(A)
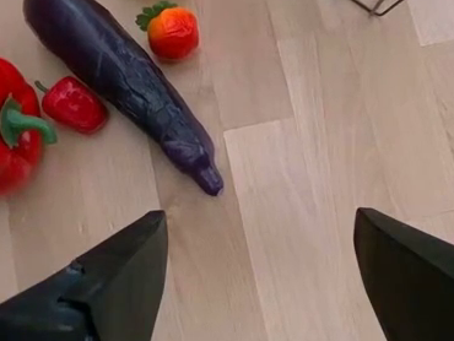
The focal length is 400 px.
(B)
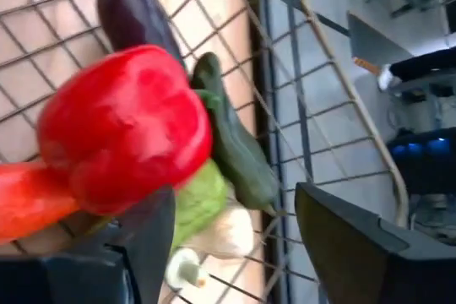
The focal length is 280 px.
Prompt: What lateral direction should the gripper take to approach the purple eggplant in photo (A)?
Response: Left.

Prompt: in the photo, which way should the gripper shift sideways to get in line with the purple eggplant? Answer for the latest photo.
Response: Left.

